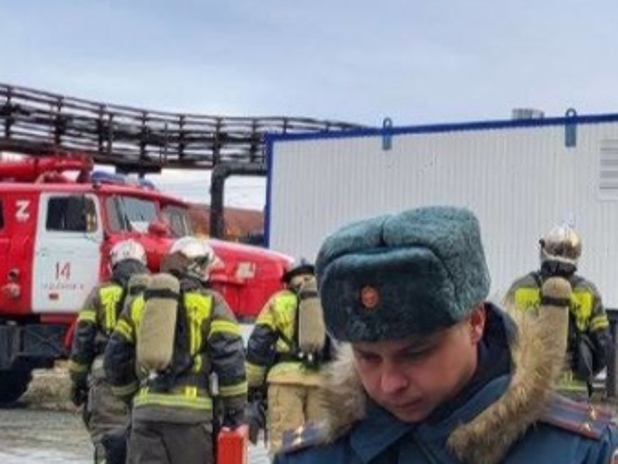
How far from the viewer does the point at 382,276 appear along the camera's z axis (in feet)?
7.82

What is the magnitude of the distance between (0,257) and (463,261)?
53.4ft

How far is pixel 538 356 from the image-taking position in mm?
2510

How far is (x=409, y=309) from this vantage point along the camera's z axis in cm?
238

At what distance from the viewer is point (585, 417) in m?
2.48

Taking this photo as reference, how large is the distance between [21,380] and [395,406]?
18.4 meters

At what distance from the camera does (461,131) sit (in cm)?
2208

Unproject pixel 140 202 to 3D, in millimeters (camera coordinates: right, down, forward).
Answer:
(-2011, -347, 18371)

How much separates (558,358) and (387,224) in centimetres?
38

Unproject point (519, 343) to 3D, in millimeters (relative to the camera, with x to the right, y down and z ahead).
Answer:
(354, 188, 2549)

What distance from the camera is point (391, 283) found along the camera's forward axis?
7.81 ft

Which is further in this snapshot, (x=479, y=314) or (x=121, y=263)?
(x=121, y=263)

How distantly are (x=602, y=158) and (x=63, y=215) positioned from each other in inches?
288

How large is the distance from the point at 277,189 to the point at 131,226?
6561mm

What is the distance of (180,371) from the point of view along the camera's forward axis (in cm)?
822

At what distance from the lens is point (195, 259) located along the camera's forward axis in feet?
27.8

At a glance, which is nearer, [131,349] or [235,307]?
[131,349]

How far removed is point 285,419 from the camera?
32.9ft

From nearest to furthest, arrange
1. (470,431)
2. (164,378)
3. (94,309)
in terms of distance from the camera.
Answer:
(470,431)
(164,378)
(94,309)

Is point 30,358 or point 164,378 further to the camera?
point 30,358

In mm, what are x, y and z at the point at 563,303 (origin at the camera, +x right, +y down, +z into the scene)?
(1393, 390, 8304)

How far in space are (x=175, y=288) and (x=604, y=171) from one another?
516 inches

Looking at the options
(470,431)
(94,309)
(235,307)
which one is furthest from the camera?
(235,307)
